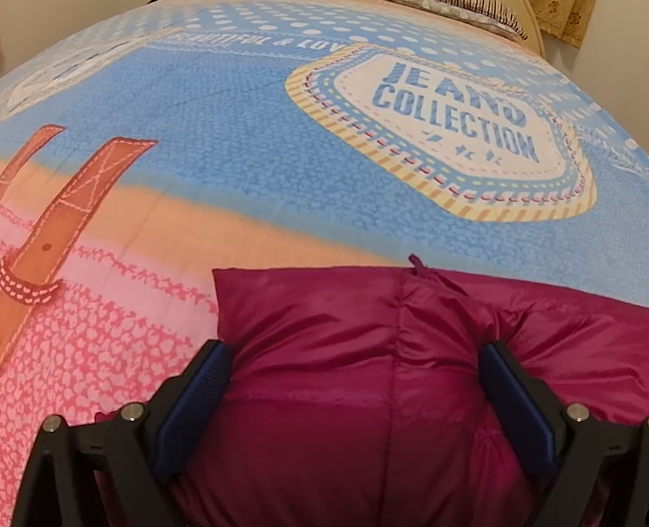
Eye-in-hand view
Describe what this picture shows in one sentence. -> Two black gripper jaws with blue pads are at a shiny magenta padded fabric item lying on a bed with a colourful blue, orange and pink printed cover.
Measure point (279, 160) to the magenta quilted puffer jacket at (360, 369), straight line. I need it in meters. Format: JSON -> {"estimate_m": 0.138}
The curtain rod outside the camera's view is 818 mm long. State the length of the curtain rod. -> The curtain rod is 818 mm long.
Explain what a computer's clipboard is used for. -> A clipboard temporarily holds copied or cut data so that it can be pasted somewhere else.
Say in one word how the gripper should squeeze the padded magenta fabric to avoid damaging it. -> Gently
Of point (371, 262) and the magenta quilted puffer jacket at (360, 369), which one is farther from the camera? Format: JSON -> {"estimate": "point (371, 262)"}
